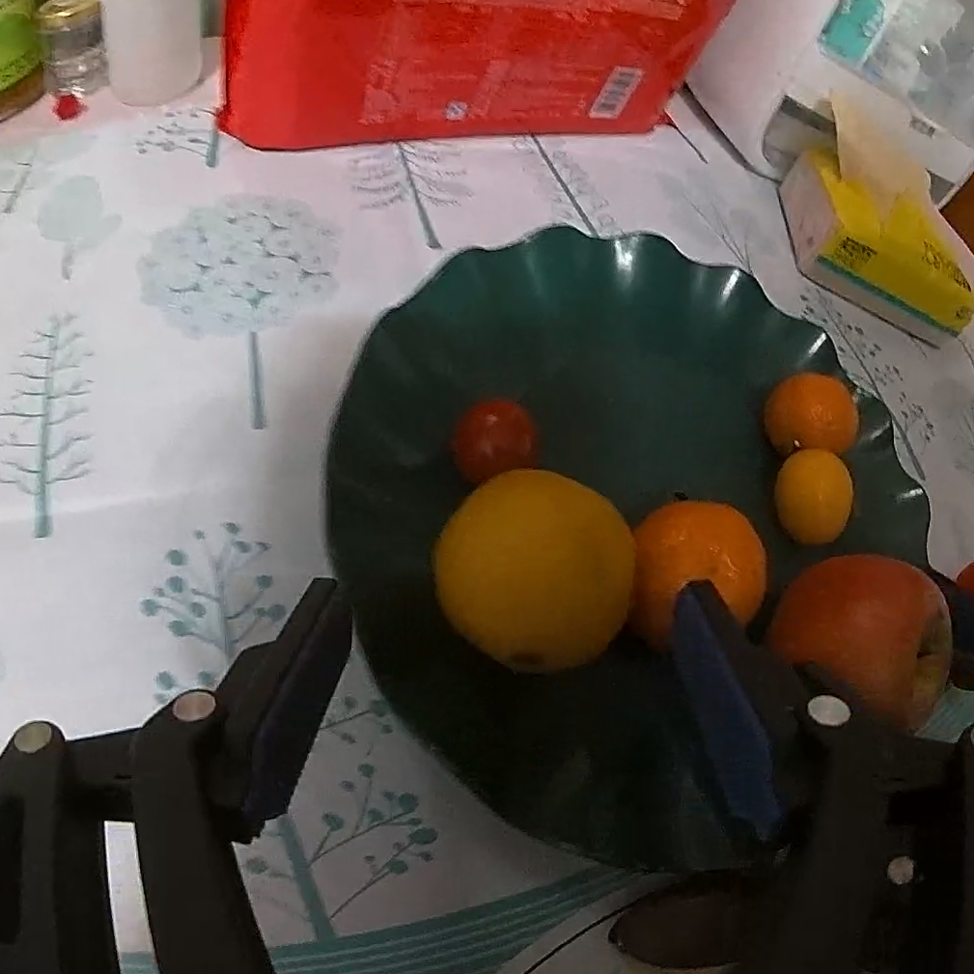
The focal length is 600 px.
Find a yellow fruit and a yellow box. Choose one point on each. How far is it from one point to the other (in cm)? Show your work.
Yellow fruit: pixel (537, 559), depth ~ 13.3 cm
Yellow box: pixel (896, 266), depth ~ 29.2 cm
Difference in the image plane ~ 26.5 cm
Depth difference = 29.2 - 13.3 = 15.9 cm
Total distance = sqrt(difference in the image plane**2 + depth difference**2) = sqrt(26.5**2 + 15.9**2) = 30.9 cm
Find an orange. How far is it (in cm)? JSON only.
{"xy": [810, 410], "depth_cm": 20.5}
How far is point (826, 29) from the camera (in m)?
0.265
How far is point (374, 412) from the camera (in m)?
0.176
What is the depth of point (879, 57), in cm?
30.4
